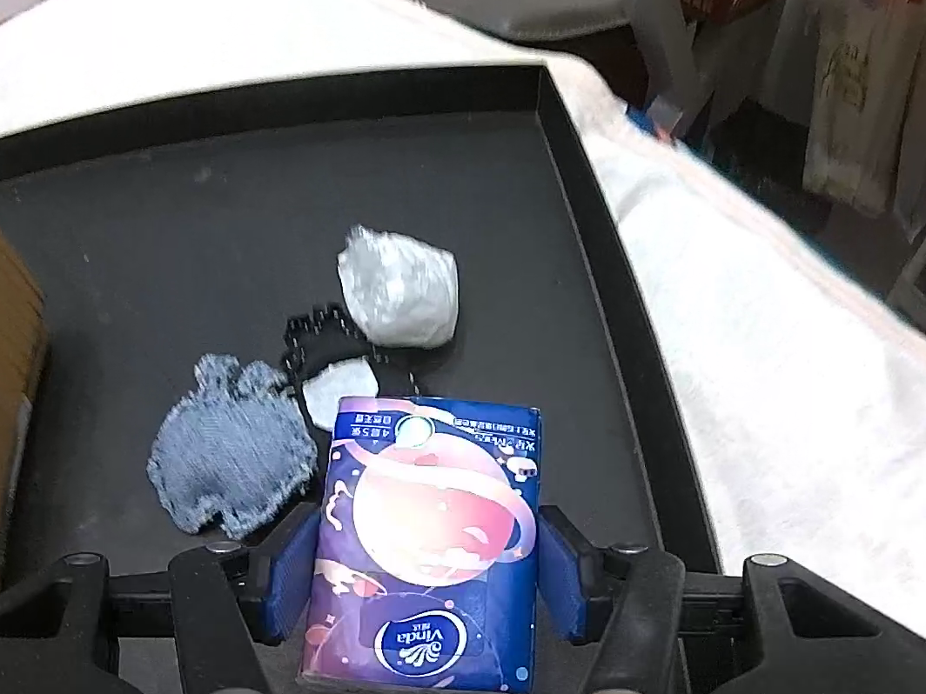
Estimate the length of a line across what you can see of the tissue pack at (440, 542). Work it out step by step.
Physical span ≈ 4.3 cm
Endpoints: (318, 536), (534, 548)
Span in pixels = √((534 - 318)² + (548 - 536)²) = 216 px
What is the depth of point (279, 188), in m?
0.312
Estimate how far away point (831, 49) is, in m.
0.477
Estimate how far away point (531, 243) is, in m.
0.288
